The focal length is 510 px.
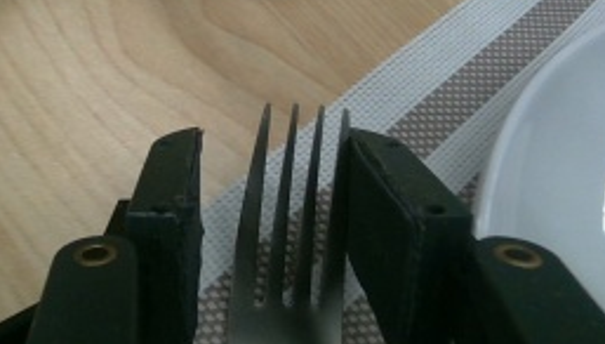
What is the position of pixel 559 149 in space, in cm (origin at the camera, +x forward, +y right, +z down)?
(13.0, 6.0, -0.6)

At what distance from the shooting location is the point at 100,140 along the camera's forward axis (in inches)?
4.50

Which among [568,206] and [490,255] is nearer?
[490,255]

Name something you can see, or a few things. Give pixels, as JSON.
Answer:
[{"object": "metal fork", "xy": [286, 246]}]

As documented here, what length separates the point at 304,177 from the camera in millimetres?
121

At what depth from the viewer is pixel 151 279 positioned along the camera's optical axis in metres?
0.071

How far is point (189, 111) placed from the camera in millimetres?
123

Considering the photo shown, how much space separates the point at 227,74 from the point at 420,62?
2.11 inches

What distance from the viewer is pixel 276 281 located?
4.39 inches

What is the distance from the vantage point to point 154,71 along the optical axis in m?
0.125

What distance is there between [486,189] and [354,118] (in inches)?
1.44

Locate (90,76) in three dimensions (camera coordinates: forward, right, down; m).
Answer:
(0.120, -0.053, -0.024)

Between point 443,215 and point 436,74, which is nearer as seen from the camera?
point 443,215

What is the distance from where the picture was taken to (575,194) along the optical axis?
131 mm

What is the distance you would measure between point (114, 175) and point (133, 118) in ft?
0.050

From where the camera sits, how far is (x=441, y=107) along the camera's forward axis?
14.1 centimetres

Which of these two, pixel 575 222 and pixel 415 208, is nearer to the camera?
pixel 415 208

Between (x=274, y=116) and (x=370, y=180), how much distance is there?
47 mm
